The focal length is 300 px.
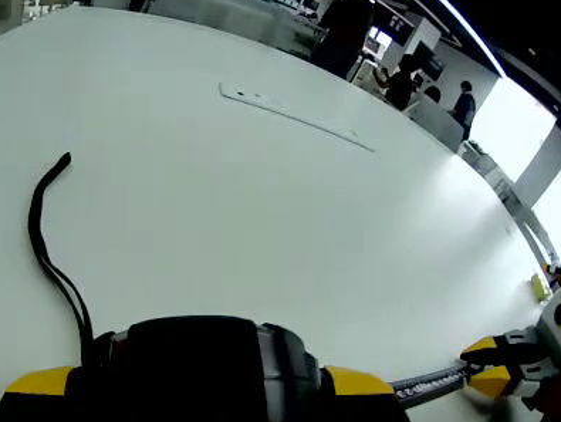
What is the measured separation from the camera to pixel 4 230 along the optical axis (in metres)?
0.126

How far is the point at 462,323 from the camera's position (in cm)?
30.3

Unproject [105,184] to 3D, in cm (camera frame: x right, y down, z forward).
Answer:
(-12.8, -2.2, 19.4)

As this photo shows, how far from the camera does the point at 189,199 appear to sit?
0.732 ft

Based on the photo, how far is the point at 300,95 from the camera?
57.4cm

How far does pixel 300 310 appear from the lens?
200mm

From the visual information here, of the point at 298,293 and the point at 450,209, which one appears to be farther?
the point at 450,209

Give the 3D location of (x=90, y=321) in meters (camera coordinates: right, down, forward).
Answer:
(-0.093, 0.056, 0.120)

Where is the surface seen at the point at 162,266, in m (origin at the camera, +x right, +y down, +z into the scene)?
(-0.072, 0.034, 0.171)

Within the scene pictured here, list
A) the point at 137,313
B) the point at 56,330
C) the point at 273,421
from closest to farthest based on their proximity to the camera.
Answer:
the point at 273,421 → the point at 56,330 → the point at 137,313

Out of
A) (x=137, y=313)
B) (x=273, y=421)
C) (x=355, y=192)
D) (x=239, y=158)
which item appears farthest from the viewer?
(x=355, y=192)

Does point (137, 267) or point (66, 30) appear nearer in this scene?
point (137, 267)

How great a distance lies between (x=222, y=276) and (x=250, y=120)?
250mm

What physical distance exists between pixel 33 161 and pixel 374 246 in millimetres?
328

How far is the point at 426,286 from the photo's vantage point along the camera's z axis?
31.0cm

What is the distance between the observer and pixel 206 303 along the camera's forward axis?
0.169 metres

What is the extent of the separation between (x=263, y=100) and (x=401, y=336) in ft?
1.261

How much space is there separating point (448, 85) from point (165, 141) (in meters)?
6.054

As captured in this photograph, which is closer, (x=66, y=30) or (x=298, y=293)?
(x=298, y=293)

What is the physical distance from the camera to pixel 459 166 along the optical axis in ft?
3.648

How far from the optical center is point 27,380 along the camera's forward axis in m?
0.061

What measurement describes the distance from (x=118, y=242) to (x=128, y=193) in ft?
0.152

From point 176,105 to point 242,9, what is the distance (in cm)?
80.6
